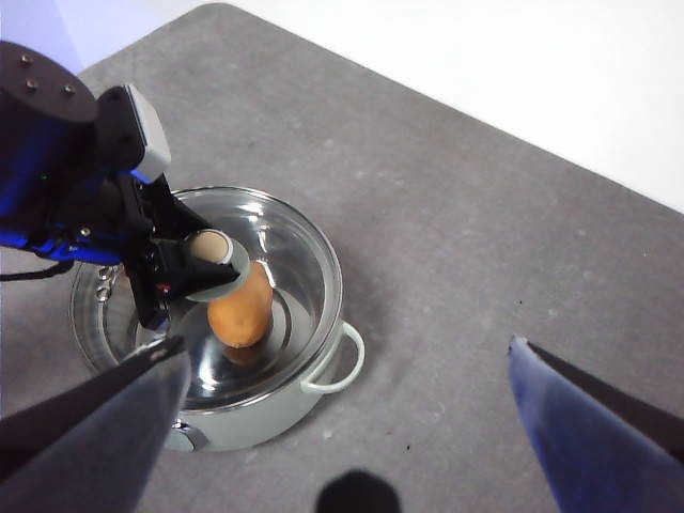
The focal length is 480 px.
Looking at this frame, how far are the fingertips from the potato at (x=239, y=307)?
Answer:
about 36.2 cm
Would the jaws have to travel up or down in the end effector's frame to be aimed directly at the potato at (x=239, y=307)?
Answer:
down
